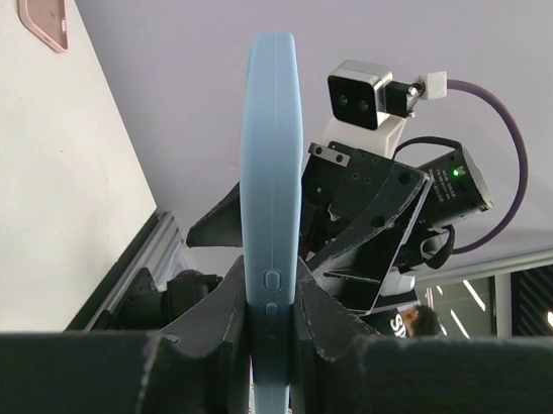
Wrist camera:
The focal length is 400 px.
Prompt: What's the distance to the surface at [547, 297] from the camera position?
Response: The surface at [547, 297] sits about 320.0 cm away.

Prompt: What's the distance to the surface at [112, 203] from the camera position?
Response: The surface at [112, 203] sits about 63.3 cm away.

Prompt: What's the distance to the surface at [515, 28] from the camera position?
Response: The surface at [515, 28] sits about 69.0 cm away.

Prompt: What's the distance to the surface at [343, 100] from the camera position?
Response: The surface at [343, 100] sits about 29.8 cm away.

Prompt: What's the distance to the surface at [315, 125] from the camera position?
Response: The surface at [315, 125] sits about 77.2 cm away.

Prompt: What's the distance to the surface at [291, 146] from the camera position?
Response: The surface at [291, 146] sits about 7.9 cm away.

